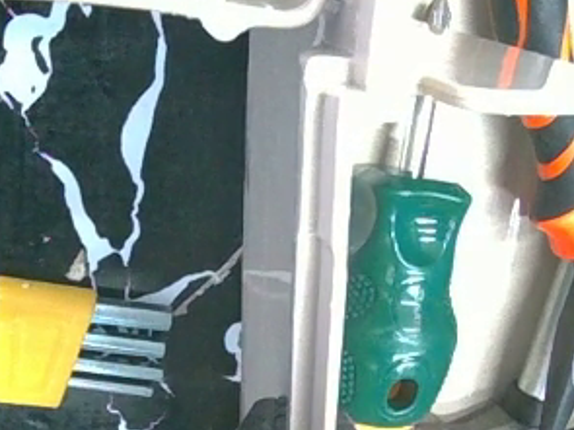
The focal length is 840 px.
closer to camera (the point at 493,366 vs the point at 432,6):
the point at 432,6
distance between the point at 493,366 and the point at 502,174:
5.7 cm
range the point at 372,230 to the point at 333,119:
9.4 cm
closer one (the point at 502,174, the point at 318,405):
the point at 318,405
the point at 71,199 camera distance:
20.1 cm
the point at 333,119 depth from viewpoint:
9.3 cm
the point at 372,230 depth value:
18.5 cm
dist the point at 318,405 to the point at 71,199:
11.7 cm
